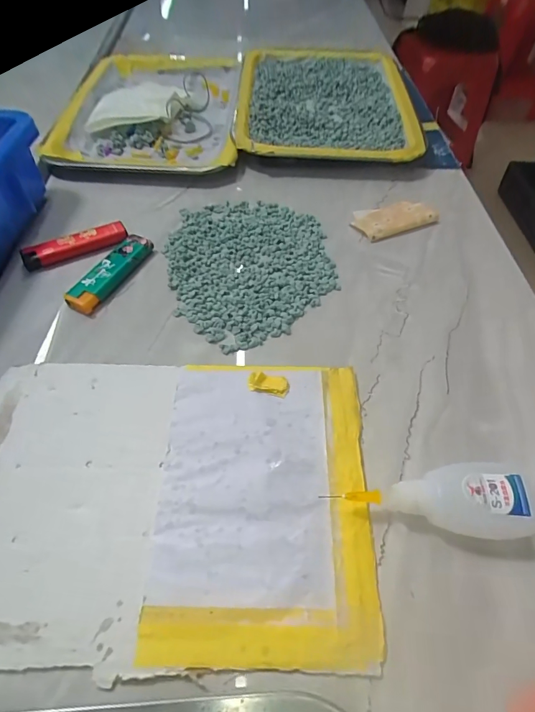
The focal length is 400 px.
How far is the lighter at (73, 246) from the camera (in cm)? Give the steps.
Endpoints: (23, 262), (126, 231)
Physical span ≈ 8.6 cm
Apparent span = sqrt((126 - 23)^2 + (262 - 231)^2) = 108 px
Depth = focal length * physical span / apparent span = 400 * 8.6 / 108 = 31.9 cm
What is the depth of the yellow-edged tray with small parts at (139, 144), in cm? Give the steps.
Endpoints: (40, 144), (237, 153)
Physical span ≈ 22.0 cm
Apparent span = sqrt((237 - 40)^2 + (153 - 144)^2) = 197 px
Depth = focal length * physical span / apparent span = 400 * 22.0 / 197 = 44.7 cm
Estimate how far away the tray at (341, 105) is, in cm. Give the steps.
Endpoints: (233, 118), (422, 128)
Physical span ≈ 21.4 cm
Apparent span = sqrt((422 - 233)^2 + (128 - 118)^2) = 189 px
Depth = focal length * physical span / apparent span = 400 * 21.4 / 189 = 45.3 cm
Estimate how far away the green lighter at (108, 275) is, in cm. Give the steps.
Endpoints: (71, 308), (146, 238)
Physical span ≈ 7.7 cm
Apparent span = sqrt((146 - 71)^2 + (308 - 238)^2) = 103 px
Depth = focal length * physical span / apparent span = 400 * 7.7 / 103 = 29.9 cm
